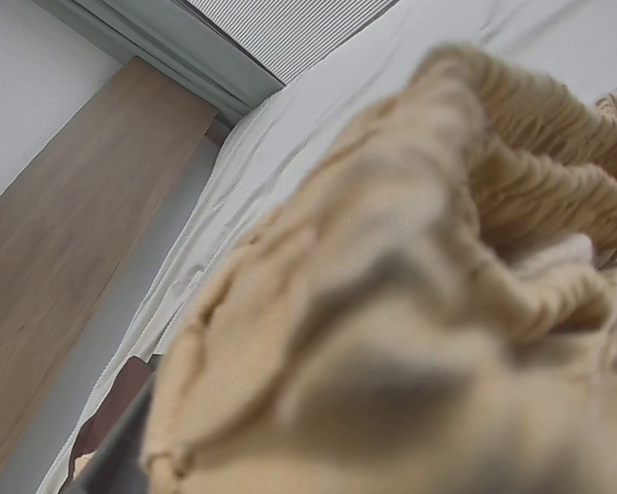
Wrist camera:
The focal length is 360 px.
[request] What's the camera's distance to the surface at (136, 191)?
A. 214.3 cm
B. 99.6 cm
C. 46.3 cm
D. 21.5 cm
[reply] B
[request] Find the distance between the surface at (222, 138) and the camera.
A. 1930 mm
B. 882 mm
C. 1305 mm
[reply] C
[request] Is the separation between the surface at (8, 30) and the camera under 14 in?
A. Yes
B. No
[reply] B
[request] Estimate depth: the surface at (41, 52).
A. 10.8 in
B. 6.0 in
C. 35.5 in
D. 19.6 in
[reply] C
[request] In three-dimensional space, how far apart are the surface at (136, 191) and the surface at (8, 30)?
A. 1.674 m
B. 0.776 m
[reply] B
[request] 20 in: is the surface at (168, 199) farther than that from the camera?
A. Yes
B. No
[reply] A
